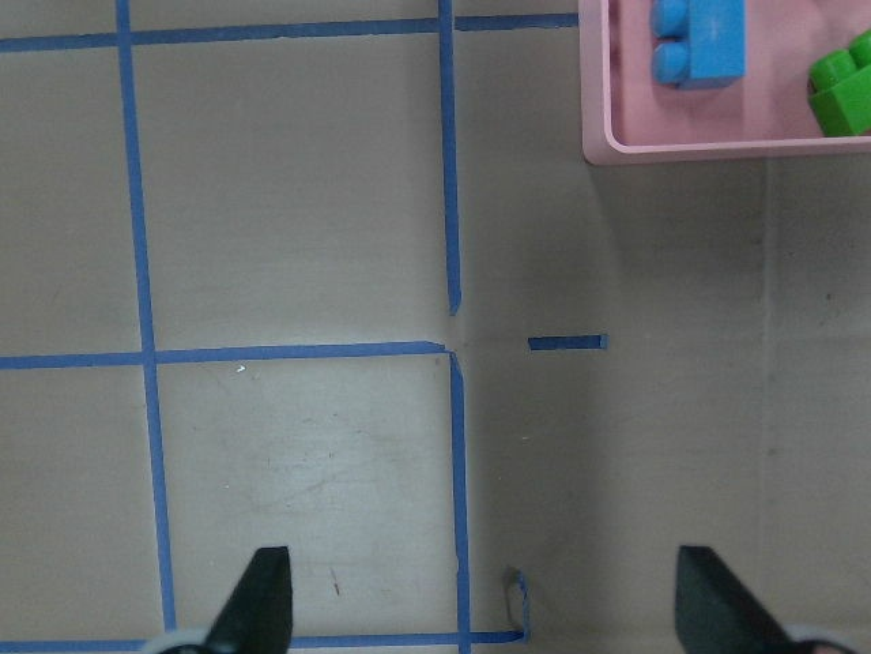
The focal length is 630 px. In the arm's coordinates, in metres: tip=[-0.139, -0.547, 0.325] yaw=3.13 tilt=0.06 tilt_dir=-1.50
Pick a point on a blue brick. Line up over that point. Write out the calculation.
Blue brick: at (702, 55)
Where the gripper would land: (460, 379)
Gap right in the picture ≈ 0.169 m
Gap up in the picture ≈ 0.227 m
Picture right, in the arm's axes = (cos(yaw), sin(yaw)) = (cos(3.13), sin(3.13)) = (-1.000, 0.012)
Picture up, in the arm's axes = (-sin(yaw), cos(yaw)) = (-0.012, -1.000)
Move = gap right * picture right + gap up * picture up = 0.169 * (-1.000, 0.012) + 0.227 * (-0.012, -1.000) = (-0.172, -0.225) m
New position = tip + move = (-0.139, -0.547) + (-0.172, -0.225) = (-0.311, -0.772) m
Distance to move = sqrt((-0.172)^2 + (-0.225)^2) = 0.283 m
Lined up to begin with (within 0.02 m)? 0.283 >= 0.02, so no
